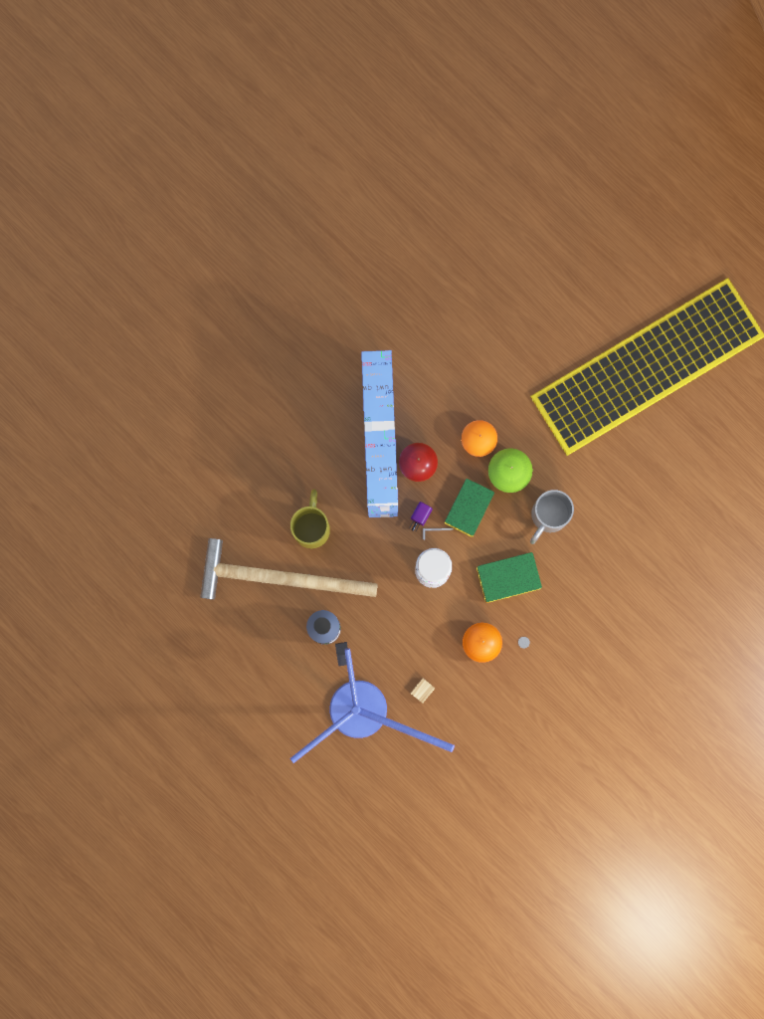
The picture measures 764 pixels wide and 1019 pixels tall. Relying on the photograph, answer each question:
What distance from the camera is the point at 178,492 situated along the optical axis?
3350mm

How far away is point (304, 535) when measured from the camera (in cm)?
333.6

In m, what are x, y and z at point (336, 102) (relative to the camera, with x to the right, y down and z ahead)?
(-0.086, -0.772, 3.426)

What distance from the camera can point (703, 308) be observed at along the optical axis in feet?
11.05

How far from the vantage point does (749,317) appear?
3365 mm

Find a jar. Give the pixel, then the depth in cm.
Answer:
(433,567), 319.9 cm

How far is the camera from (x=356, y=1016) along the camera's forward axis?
3249 mm

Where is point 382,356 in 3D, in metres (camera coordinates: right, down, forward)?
(0.001, -0.269, 3.170)

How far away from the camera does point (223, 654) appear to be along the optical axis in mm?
3318

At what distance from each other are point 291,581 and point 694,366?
0.85 m

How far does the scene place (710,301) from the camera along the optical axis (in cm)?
336.5

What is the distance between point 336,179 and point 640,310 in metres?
0.62

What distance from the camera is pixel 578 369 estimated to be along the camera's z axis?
335.6cm

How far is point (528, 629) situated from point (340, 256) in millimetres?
783

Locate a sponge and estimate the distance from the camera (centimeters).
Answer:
(469, 508), 331.4 centimeters

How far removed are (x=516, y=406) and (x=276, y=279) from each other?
51.2cm
